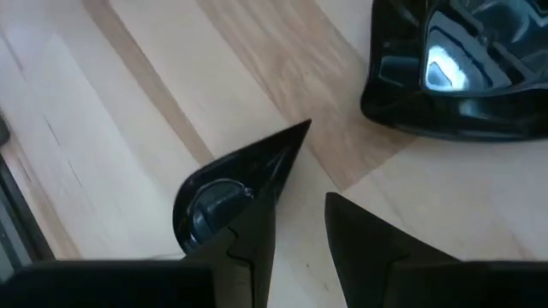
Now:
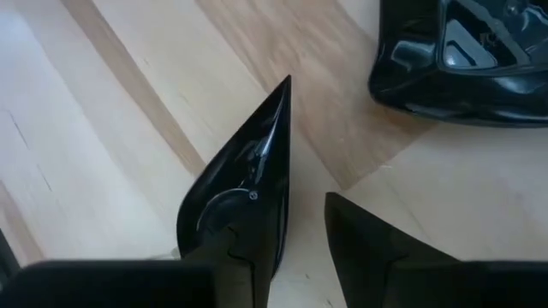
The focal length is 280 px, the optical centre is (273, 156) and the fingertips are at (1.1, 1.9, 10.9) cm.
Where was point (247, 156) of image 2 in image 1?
[255, 163]
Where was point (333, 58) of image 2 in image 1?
[332, 77]
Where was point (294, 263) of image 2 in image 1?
[294, 253]
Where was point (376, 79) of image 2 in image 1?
[367, 98]
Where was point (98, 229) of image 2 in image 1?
[120, 220]
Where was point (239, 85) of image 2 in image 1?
[250, 98]
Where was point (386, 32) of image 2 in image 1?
[375, 58]
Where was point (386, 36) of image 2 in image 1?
[375, 61]
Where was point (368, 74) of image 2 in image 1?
[361, 92]
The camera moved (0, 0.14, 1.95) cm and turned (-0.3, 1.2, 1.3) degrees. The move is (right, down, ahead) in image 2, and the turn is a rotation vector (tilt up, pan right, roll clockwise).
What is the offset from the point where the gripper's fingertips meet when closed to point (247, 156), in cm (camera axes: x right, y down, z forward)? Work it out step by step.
Match in image 1: (255, 163)
Lens distortion: small
Corrected for the turn = (255, 163) rotated by (0.3, -1.2, -1.3) degrees = (249, 162)
Shift in y = 162 - 156 = 6 px, too small to triangulate
Depth ≈ 10.7 cm
Right of the camera = (x - centre x) × depth / focal length = (247 - 273) × 10.7 / 280 = -1.0 cm
Down from the camera = (y - centre y) × depth / focal length = (156 - 156) × 10.7 / 280 = 0.0 cm
Offset = (right, down, depth) - fingertips = (-1.0, 0.0, 10.7) - (1.1, 1.9, 10.9) = (-2.1, -1.9, -0.2) cm
Between the fingers? maybe
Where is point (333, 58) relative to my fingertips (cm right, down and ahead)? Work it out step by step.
Match in image 1: (332, 77)
Lens distortion: small
Corrected for the turn = (332, 77) rotated by (0.3, -1.2, -1.3) degrees = (324, 74)
Shift in y = 74 - 58 = 16 px
Pixels from centre = 74 - 156 = -82 px
Depth = (focal length × move down - pixels from centre × move ahead) / shift = (280 × 0.14 - (-82) × 1.95) / 16 = (39.2 - (-159.9)) / 16 = 199.1 / 16 = 12.4 cm
Right of the camera = (x - centre x) × depth / focal length = (333 - 273) × 12.4 / 280 = 2.7 cm
Down from the camera = (y - centre y) × depth / focal length = (58 - 156) × 12.4 / 280 = -4.3 cm
Offset = (right, down, depth) - fingertips = (2.7, -4.3, 12.4) - (1.1, 1.9, 10.9) = (1.6, -6.2, 1.5) cm
Between the fingers? no
